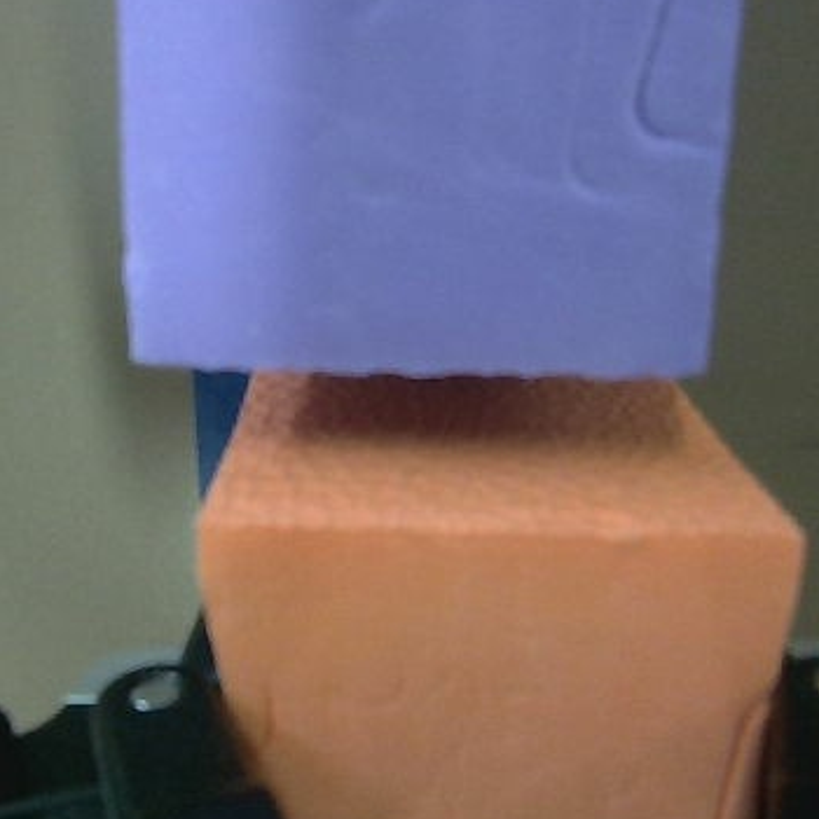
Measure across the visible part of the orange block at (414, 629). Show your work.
Real span ≈ 5.3 cm
Edge pixels: (209, 629), (787, 629)
Span in pixels = 787 - 209 = 578 px
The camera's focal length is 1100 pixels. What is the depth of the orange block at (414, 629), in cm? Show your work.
Distance from the camera = focal length · real span / span in pixels = 1100 · 5.3 / 578 = 10.1 cm
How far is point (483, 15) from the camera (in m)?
0.097
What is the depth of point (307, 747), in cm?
10.2
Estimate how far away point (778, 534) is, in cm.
9.8
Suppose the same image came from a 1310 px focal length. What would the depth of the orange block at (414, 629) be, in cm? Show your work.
Distance from the camera = focal length · real span / span in pixels = 1310 · 5.3 / 578 = 12.0 cm
